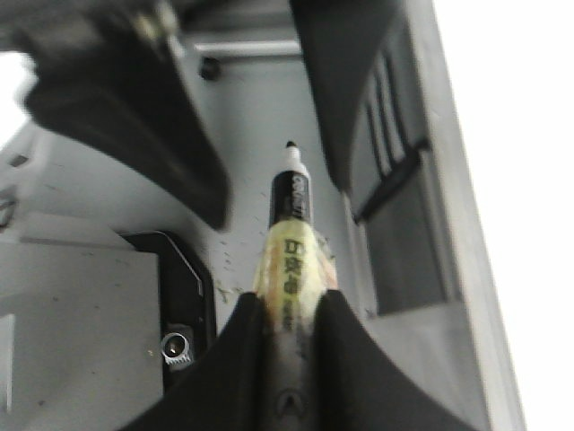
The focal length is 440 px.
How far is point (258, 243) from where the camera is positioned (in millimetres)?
1110

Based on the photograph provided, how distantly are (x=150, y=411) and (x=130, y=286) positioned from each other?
734 mm

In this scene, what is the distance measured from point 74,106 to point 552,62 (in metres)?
0.24

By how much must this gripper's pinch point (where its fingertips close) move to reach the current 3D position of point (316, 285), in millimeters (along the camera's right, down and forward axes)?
(6, -10, 1)

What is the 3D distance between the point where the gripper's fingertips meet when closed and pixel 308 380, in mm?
23

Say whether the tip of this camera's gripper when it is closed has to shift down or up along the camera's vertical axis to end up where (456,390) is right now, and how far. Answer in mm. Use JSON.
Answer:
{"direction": "down", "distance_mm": 130}

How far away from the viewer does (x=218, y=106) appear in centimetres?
124.6

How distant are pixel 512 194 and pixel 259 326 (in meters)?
0.20

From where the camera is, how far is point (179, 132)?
0.12 metres

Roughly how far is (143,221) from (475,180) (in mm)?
991

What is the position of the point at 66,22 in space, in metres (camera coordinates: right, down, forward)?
(-0.047, -0.039, 0.094)

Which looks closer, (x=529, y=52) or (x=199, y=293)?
(x=529, y=52)

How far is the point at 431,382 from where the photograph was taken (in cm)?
44.6

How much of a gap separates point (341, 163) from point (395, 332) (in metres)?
0.46

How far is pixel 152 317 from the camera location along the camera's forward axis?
815mm

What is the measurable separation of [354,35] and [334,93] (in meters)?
0.02

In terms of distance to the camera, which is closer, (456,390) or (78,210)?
(456,390)

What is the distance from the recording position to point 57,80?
0.10m

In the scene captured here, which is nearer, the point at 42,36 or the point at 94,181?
the point at 42,36

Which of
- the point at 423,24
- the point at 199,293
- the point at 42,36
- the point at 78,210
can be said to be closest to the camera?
the point at 42,36

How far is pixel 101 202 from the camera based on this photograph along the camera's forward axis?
1.14 metres

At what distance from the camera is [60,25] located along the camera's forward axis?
0.09m

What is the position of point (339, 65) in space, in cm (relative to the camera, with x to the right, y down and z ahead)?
(1.1, -3.2, 10.1)

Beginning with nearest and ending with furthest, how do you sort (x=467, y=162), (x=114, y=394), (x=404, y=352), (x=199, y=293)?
(x=467, y=162), (x=404, y=352), (x=114, y=394), (x=199, y=293)

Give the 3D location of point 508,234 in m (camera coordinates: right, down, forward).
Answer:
(0.122, 0.016, 0.249)

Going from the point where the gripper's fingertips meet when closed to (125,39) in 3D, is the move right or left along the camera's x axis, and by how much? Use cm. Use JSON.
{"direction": "left", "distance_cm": 4.0}

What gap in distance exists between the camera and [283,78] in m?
1.28
